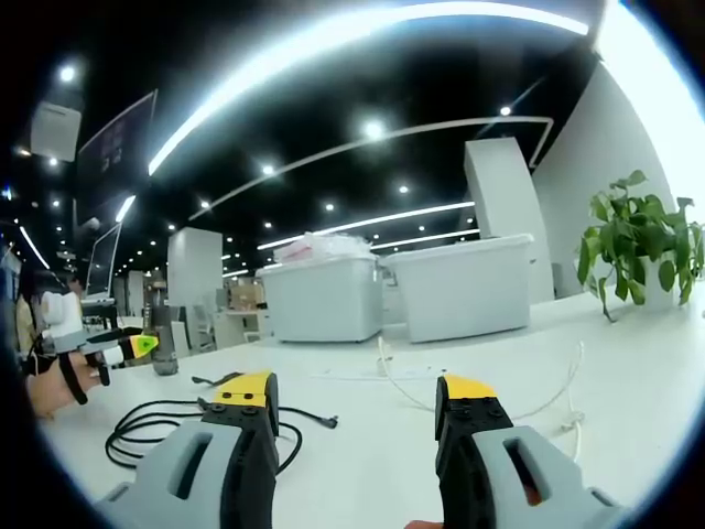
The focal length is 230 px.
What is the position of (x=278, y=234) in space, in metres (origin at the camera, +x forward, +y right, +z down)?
(5.316, -2.037, -0.751)

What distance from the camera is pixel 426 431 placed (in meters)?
0.19

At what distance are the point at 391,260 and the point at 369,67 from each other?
2236 mm

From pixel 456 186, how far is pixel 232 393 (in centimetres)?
484.1

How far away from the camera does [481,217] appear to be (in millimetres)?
2747

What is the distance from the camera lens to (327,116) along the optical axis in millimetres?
2363

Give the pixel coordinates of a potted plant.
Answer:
(639, 248)

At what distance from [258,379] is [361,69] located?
2581 mm

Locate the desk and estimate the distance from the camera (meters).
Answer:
(364, 463), 0.154 meters

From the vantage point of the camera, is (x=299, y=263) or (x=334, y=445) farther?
(x=299, y=263)

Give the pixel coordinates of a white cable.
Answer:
[575, 421]

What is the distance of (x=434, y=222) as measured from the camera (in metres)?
5.09

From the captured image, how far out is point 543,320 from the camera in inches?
20.42

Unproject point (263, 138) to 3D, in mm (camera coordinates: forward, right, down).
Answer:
(2544, -1307, -1679)

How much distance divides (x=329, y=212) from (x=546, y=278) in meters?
4.25

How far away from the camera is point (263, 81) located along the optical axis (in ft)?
5.45

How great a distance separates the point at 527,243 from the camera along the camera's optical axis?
47.7 cm

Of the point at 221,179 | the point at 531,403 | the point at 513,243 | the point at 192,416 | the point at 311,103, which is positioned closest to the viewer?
the point at 531,403

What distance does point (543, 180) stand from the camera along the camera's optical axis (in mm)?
2895

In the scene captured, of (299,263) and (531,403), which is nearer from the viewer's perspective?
(531,403)
